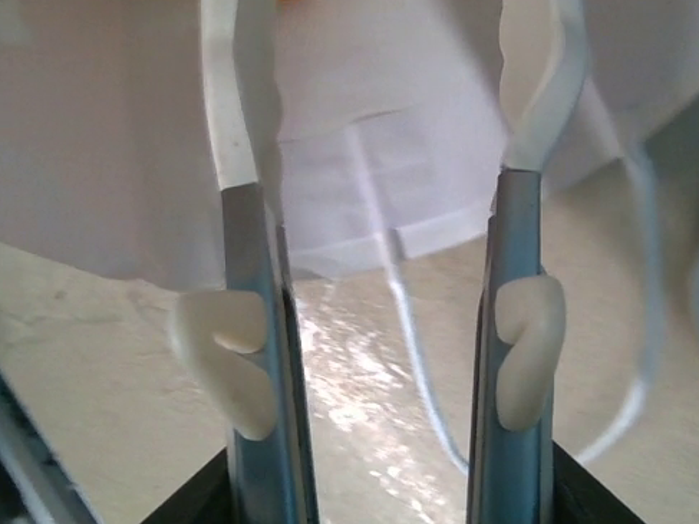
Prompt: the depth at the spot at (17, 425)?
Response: Approximately 0.308 meters.

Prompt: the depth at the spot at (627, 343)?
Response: Approximately 0.183 meters.

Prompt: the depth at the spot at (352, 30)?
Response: Approximately 0.219 meters.

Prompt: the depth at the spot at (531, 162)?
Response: Approximately 0.082 meters.

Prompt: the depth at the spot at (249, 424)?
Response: Approximately 0.078 meters.

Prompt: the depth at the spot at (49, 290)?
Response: Approximately 0.285 meters.

